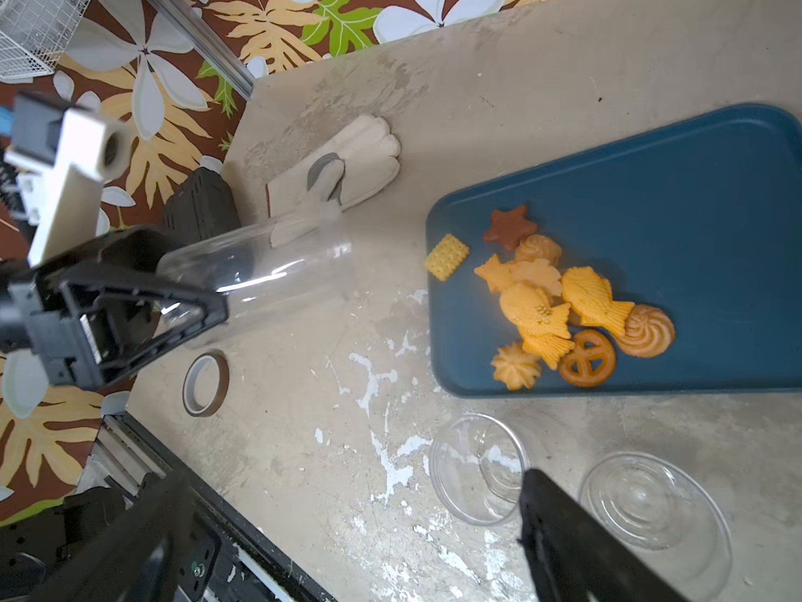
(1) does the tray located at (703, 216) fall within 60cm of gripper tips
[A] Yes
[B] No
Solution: [A] Yes
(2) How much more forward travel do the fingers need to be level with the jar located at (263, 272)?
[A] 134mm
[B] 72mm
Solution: [A] 134mm
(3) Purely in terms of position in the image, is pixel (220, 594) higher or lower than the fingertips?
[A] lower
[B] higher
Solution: [A] lower
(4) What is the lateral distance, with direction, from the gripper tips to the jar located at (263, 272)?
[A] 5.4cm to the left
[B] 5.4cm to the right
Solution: [A] 5.4cm to the left
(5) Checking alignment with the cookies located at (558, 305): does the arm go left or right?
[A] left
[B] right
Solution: [B] right
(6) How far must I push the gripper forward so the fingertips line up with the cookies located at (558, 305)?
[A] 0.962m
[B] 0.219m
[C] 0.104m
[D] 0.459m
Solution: [B] 0.219m
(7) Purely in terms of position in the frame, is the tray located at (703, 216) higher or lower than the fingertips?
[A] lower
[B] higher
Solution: [B] higher
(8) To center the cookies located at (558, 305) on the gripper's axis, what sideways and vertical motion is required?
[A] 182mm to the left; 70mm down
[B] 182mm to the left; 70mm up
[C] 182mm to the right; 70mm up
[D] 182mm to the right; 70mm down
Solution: [D] 182mm to the right; 70mm down
